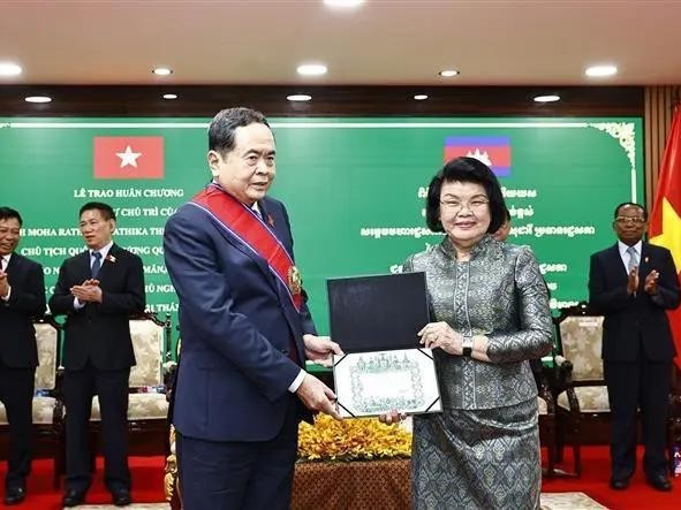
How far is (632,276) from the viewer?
511cm

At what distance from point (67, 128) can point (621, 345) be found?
4.12 m

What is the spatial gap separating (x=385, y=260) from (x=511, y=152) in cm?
126

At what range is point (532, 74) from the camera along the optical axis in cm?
650

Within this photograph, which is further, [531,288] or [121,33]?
[121,33]

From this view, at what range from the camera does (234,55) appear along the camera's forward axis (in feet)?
19.0

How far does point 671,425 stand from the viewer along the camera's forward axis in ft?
18.5

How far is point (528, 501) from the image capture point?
2300mm

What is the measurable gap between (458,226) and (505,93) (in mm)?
4811

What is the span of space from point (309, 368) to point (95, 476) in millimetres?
1799

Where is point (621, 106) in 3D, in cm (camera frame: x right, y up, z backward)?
(215, 114, -696)

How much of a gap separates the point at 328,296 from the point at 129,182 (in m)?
4.69

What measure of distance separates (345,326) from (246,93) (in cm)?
475

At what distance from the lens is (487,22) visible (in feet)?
16.6

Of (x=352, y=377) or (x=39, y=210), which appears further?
(x=39, y=210)

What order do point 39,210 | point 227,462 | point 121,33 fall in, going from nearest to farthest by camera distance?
1. point 227,462
2. point 121,33
3. point 39,210

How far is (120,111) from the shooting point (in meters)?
6.64

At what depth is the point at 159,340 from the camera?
596 centimetres

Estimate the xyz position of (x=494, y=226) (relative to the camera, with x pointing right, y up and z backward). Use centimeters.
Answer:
(41, 8, -240)

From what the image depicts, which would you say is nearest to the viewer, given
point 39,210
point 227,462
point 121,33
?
point 227,462

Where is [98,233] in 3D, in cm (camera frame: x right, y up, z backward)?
(-134, 12, -500)

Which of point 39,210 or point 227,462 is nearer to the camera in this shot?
point 227,462

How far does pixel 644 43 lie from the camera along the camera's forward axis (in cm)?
557
